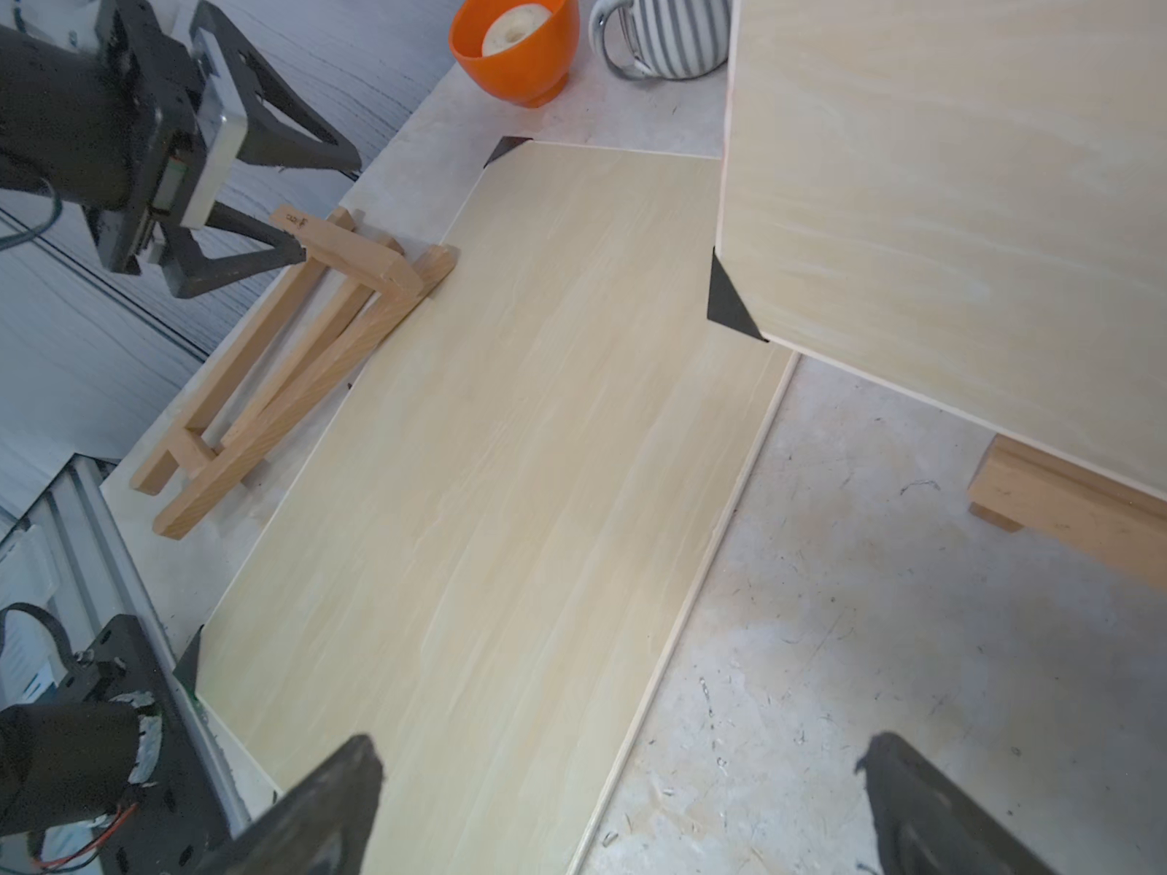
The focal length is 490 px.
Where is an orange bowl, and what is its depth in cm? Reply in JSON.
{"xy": [520, 74], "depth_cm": 38.2}
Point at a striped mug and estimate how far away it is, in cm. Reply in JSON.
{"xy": [675, 31], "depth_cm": 33.7}
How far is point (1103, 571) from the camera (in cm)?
19.4
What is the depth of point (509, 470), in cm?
30.2
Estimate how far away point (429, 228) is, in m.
0.41
